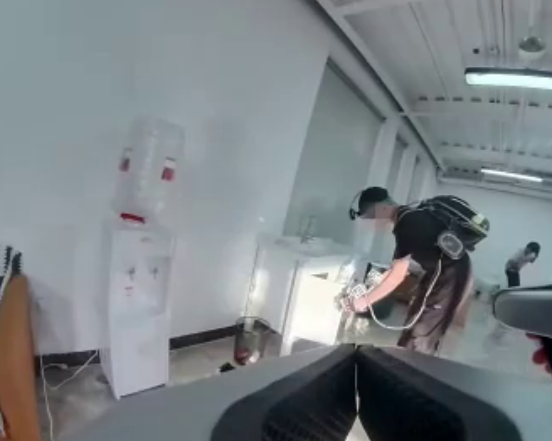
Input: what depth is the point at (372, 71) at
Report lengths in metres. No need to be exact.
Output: About 2.51 metres from the camera.
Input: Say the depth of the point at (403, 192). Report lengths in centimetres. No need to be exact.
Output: I'd say 395 centimetres.
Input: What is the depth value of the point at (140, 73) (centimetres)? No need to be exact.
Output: I'd estimate 121 centimetres.
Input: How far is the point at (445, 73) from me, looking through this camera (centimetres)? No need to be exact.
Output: Close to 217 centimetres.
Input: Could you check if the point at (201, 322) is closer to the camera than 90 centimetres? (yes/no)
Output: no
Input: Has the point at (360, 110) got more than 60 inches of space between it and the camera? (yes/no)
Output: yes
